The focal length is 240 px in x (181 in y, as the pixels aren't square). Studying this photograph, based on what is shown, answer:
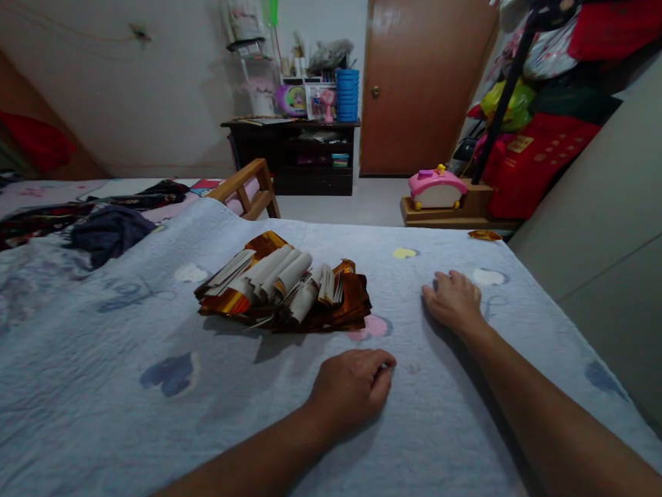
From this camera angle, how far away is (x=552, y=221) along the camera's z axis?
2.872ft

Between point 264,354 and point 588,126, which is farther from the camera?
point 588,126

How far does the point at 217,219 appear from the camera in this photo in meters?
0.639

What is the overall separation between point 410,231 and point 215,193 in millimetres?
599

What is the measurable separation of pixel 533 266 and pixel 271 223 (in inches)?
41.73

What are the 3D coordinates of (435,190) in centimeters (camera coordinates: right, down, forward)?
(46.9, -34.8, 102.4)

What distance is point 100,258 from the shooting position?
0.486 meters

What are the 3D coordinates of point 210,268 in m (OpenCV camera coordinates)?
(-0.273, 0.060, 0.559)

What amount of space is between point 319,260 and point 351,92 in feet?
4.975

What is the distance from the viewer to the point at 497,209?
99.3cm

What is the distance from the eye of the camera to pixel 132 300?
16.42 inches

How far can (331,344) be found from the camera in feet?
1.230

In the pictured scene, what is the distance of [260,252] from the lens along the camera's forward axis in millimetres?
477

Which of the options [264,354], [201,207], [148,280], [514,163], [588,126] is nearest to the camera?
[264,354]

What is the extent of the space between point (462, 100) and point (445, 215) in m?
1.633

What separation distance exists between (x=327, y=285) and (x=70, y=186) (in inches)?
61.34

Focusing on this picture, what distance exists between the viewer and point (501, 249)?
1.822 feet

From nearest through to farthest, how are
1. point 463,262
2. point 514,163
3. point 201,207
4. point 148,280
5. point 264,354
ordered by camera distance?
1. point 264,354
2. point 148,280
3. point 463,262
4. point 201,207
5. point 514,163

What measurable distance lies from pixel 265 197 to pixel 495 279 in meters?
0.948

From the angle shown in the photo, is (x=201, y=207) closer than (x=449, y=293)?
No

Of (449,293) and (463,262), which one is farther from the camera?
(463,262)

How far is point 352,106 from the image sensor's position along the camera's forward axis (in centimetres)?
141.1

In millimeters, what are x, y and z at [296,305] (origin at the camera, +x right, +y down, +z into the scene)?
(-47, 105, 346)
